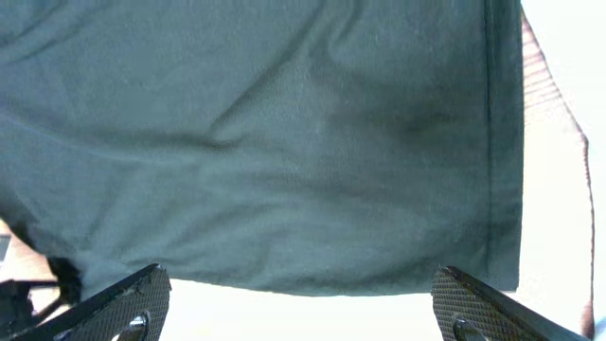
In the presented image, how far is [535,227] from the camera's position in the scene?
21.7 centimetres

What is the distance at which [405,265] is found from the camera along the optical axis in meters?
0.265

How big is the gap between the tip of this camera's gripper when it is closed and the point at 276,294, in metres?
0.262

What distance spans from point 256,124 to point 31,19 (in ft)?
0.770

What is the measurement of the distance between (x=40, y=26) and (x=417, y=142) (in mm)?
346

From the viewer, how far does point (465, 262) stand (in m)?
0.246

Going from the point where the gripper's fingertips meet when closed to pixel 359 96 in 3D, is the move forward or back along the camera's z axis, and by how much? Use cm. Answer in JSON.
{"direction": "forward", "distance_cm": 12.1}

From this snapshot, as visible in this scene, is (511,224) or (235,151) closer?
(511,224)

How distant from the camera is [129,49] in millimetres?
260

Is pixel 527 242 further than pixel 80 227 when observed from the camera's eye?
No

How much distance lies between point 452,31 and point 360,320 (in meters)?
0.273

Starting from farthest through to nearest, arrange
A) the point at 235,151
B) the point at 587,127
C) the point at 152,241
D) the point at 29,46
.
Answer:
the point at 152,241 → the point at 29,46 → the point at 235,151 → the point at 587,127

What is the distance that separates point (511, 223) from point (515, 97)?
93 millimetres

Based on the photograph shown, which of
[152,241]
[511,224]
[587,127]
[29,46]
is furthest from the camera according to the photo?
[152,241]

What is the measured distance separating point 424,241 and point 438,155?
2.98 inches

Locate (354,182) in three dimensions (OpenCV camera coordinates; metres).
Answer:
(0.043, 0.010, 0.246)

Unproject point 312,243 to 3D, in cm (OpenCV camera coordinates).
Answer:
(1.2, 7.0, 28.7)

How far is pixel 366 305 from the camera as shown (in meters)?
0.301

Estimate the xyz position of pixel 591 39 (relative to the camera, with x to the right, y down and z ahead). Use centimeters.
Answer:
(15.3, -6.8, 16.0)

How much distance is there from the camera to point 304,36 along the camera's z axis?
210mm

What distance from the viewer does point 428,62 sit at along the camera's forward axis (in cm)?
19.3

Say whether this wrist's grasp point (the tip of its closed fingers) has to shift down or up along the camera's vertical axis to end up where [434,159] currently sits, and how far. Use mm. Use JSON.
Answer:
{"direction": "up", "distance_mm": 42}

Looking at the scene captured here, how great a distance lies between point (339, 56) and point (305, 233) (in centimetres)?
15.8

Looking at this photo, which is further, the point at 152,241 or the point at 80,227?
the point at 80,227

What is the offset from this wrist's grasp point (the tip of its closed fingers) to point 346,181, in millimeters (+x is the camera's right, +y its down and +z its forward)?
(37, -25, 153)

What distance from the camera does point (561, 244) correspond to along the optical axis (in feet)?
0.710

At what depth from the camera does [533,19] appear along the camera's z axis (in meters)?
0.167
